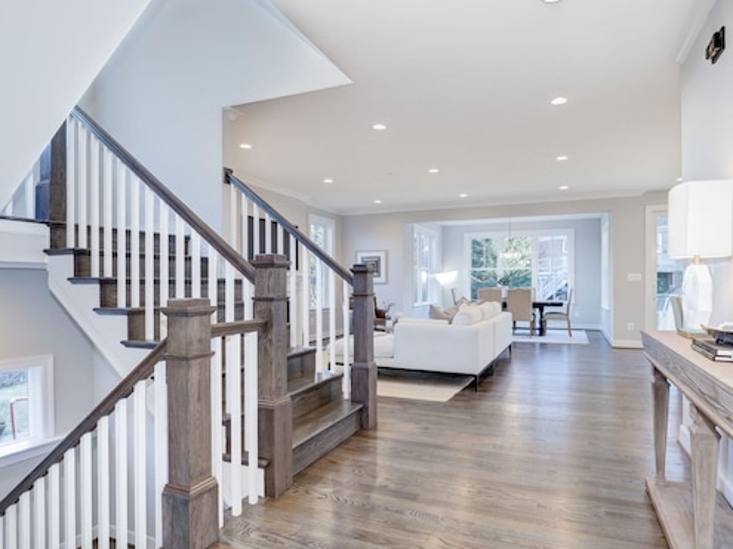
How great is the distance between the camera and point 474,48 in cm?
285

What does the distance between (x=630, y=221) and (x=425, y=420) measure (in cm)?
572

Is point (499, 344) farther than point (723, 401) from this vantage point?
Yes

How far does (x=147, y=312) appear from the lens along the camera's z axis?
2733 mm

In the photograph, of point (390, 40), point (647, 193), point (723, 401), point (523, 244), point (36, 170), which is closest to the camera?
point (723, 401)

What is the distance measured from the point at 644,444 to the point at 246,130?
4395 mm

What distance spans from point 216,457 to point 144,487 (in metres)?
0.35

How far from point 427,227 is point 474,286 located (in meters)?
2.02

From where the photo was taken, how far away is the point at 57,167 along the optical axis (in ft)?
11.2

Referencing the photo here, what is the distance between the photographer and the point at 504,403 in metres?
3.98

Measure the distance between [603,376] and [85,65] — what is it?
5352 millimetres

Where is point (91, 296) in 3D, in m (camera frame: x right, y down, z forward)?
(-1.78, 0.15, 3.00)

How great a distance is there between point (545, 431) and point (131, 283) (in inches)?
123

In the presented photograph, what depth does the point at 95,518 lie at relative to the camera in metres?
4.17

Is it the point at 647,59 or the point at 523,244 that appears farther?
the point at 523,244

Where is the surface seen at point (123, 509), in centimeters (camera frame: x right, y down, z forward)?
(-99, 97, 189)

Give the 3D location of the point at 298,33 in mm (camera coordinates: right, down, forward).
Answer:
(-418, -1517, 2844)

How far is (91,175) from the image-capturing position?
3.17 m

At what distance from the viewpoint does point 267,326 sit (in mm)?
2244

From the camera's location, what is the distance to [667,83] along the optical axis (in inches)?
128

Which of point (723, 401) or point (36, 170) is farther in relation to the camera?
point (36, 170)

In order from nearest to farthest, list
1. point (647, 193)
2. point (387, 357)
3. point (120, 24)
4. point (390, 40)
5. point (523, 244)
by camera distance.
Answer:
point (120, 24)
point (390, 40)
point (387, 357)
point (647, 193)
point (523, 244)

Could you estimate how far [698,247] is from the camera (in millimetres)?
1921
